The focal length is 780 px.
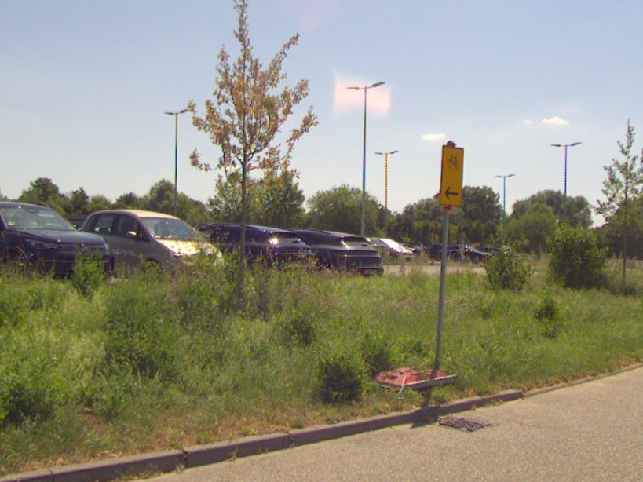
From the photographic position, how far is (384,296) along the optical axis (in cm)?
1441

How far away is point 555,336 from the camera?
493 inches

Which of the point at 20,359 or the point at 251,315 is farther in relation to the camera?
the point at 251,315

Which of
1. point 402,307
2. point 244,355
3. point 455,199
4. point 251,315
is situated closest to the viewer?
point 244,355

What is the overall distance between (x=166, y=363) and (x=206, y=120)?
209 inches

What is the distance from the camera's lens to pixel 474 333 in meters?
11.6

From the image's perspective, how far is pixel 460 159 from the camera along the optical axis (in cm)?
867

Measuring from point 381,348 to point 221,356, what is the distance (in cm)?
172

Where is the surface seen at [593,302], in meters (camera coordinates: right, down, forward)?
(5.57, 1.23, 16.65)

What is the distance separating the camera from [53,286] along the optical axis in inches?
460

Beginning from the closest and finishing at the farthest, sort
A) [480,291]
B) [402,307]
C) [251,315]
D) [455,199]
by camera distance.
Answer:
[455,199], [251,315], [402,307], [480,291]

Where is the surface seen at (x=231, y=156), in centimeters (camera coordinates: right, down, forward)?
(-134, -120, 1138)

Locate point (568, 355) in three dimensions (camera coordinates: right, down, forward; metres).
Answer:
(3.24, 1.46, 10.63)

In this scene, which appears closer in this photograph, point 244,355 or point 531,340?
point 244,355

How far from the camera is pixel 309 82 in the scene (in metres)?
11.4

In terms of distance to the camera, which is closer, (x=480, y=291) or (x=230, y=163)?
(x=230, y=163)

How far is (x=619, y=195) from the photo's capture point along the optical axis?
907 inches

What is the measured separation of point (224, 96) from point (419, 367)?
4.92 meters

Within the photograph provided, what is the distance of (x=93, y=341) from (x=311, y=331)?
2.73m

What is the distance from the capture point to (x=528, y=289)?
17.8 m

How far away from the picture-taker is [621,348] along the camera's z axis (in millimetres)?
11998

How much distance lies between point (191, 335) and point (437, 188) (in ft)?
10.4

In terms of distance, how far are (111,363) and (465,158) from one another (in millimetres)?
4315
